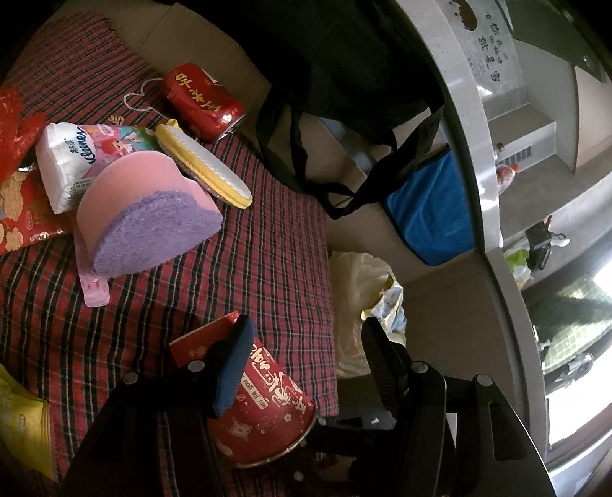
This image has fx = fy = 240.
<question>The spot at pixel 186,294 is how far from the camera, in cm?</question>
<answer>The depth is 15.4cm.</answer>
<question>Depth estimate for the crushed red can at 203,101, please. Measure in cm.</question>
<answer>Depth: 18.8cm.</answer>
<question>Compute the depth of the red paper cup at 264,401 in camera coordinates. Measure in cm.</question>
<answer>Roughly 10.9cm from the viewpoint.</answer>
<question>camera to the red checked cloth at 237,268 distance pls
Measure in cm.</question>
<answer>It's roughly 20.8cm from the lens.</answer>
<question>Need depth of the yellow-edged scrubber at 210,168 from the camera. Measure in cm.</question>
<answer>I'd say 14.3cm.</answer>
